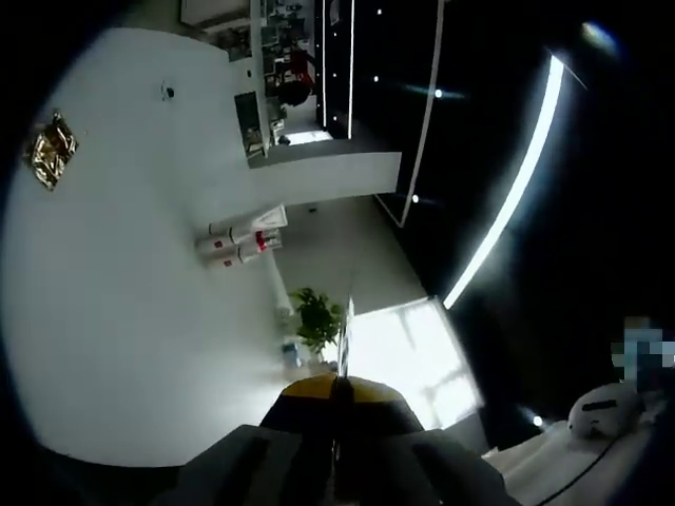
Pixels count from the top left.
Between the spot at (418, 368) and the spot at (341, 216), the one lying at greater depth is the spot at (341, 216).
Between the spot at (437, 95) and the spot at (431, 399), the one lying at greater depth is the spot at (431, 399).
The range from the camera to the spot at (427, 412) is 213 cm.
